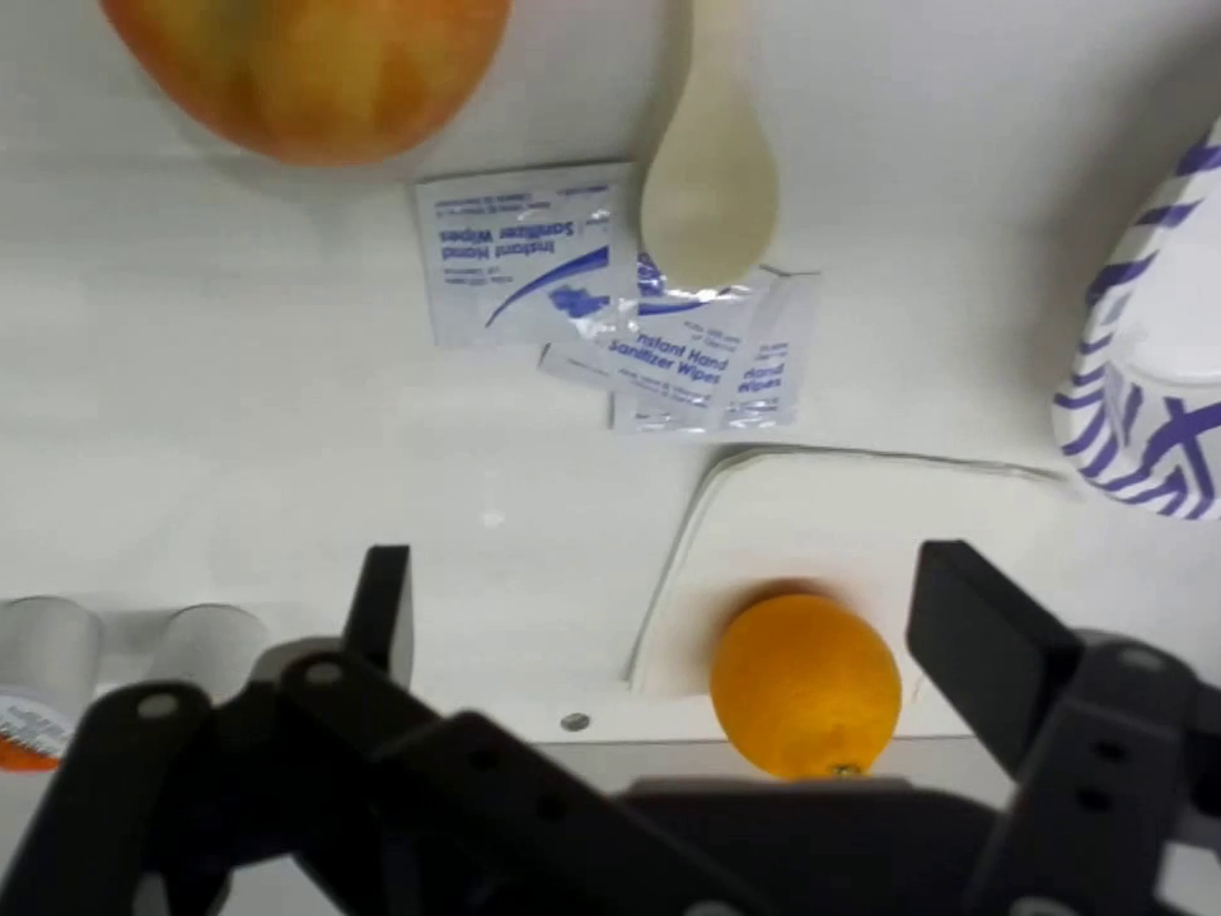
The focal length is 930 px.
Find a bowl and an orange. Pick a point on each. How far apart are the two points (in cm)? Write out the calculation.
Bowl: at (1183, 444), depth ≈ 28.4 cm
Orange: at (804, 687), depth ≈ 30.4 cm
Offset across the image ≈ 13.4 cm
Depth offset = 30.4 - 28.4 = 2.0 cm
Distance = √(offset across the image² + depth offset²) = √(13.4² + 2.0²) = 13.5 cm
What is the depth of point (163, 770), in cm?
9.6
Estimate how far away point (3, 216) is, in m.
0.23
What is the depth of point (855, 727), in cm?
30.1
